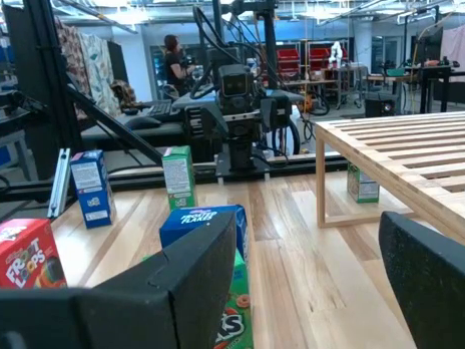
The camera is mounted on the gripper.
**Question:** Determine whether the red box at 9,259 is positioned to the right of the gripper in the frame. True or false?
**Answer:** false

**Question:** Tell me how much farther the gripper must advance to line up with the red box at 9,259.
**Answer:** 0.128 metres

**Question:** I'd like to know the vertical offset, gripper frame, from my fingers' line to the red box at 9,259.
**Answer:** down: 0.107 metres

